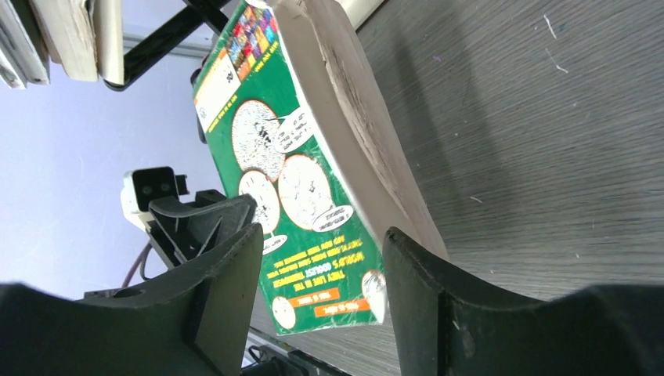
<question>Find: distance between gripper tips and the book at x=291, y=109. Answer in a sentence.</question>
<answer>The book at x=291, y=109 is located 80 mm from the end effector's fingertips.</answer>
